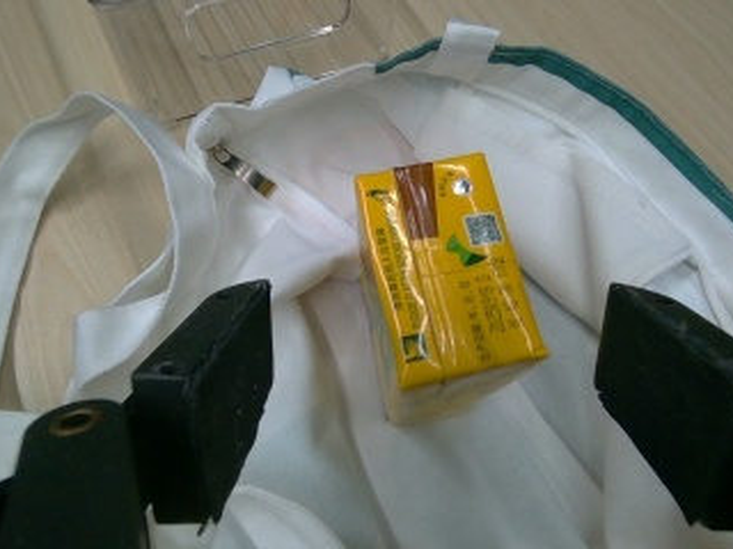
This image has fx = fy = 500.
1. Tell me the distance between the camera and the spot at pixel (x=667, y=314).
8.0 centimeters
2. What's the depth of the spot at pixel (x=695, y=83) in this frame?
33.5 centimeters
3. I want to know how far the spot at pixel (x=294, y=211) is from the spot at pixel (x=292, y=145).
3.8 centimeters
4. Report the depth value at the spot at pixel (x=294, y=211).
23.6 centimeters
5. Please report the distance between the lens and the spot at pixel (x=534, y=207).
23.6 centimeters
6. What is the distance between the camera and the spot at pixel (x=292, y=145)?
25.0 centimeters
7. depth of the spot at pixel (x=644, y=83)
33.2 centimeters
